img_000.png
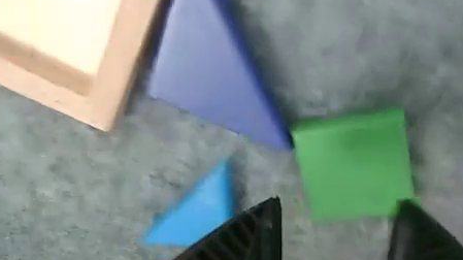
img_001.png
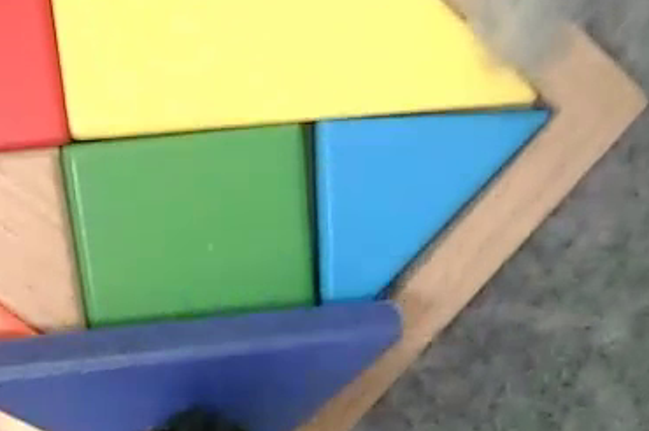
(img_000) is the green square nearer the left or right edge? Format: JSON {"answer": "right"}
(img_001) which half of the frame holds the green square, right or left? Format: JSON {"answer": "left"}
